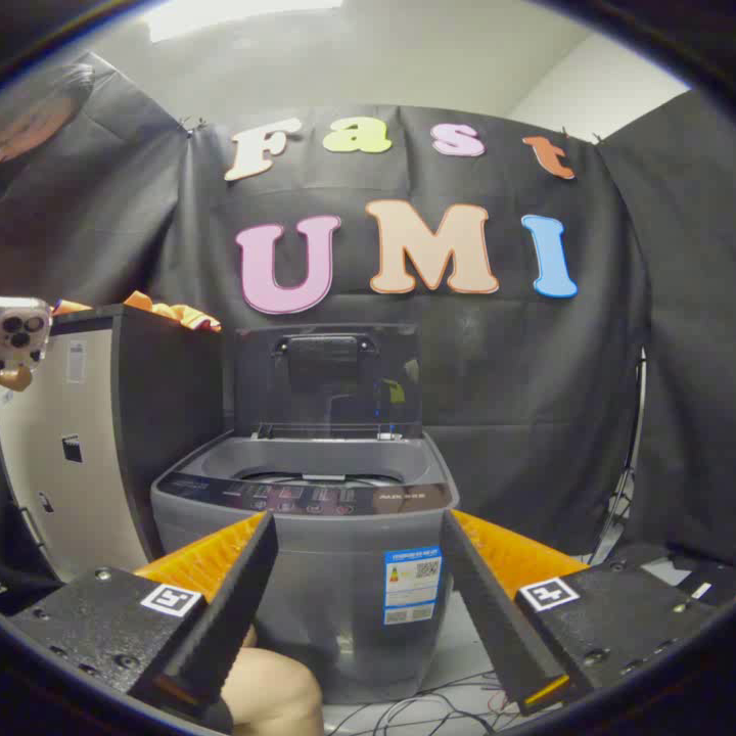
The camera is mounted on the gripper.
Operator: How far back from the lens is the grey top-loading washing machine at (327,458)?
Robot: 56.7cm
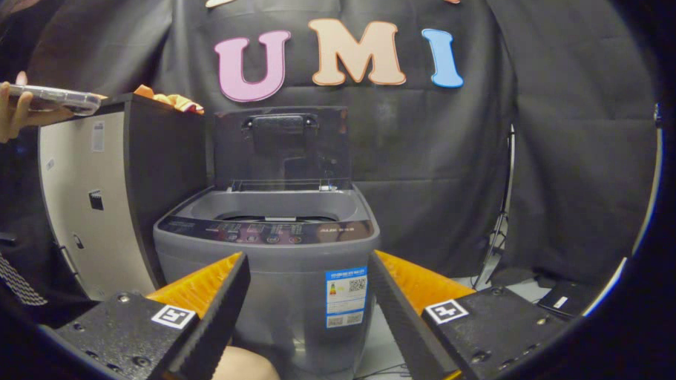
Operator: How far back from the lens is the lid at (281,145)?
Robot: 58.5cm
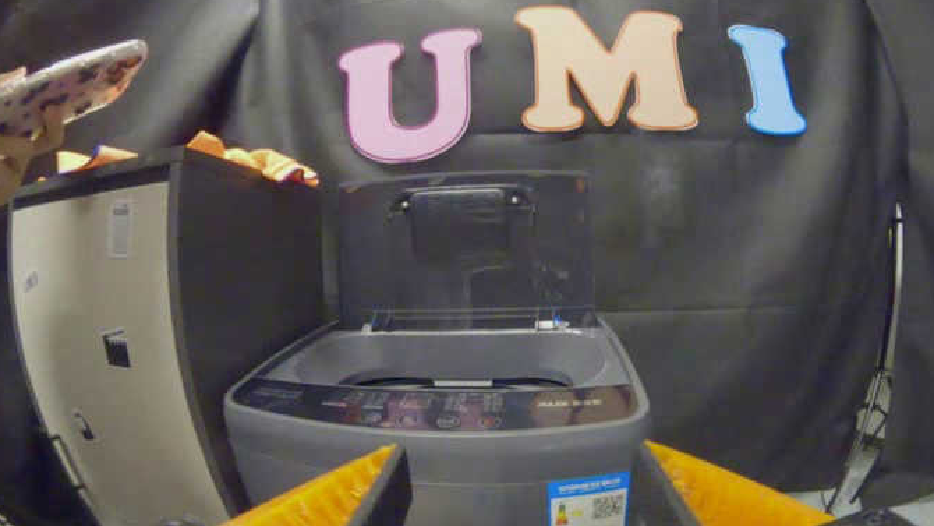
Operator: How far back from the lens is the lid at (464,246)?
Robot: 58.4cm
